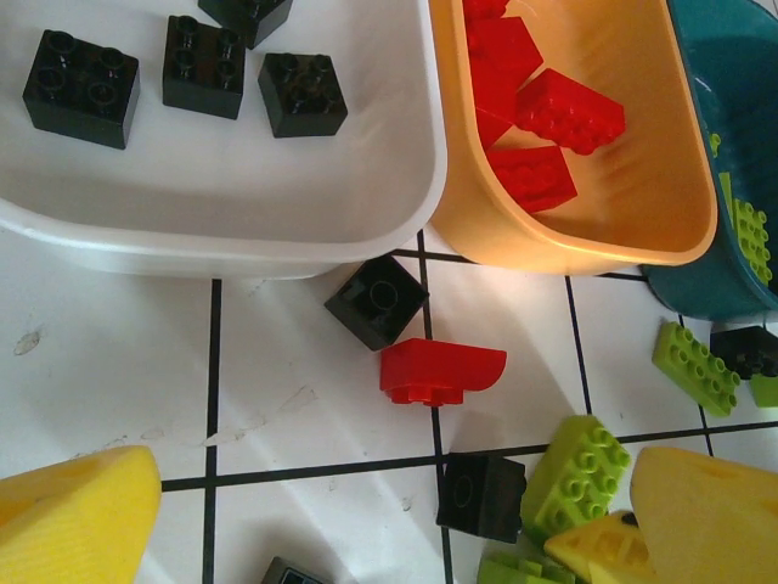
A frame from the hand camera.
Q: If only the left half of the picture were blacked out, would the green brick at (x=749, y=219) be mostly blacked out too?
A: No
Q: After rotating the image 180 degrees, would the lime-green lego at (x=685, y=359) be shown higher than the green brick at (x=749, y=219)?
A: Yes
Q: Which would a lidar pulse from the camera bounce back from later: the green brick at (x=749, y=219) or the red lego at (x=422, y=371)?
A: The green brick
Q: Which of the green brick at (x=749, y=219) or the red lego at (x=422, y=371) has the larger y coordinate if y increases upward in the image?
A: The green brick
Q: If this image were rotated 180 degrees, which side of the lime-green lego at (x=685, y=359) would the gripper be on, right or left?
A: Right
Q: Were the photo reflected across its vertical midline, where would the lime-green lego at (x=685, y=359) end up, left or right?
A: Left
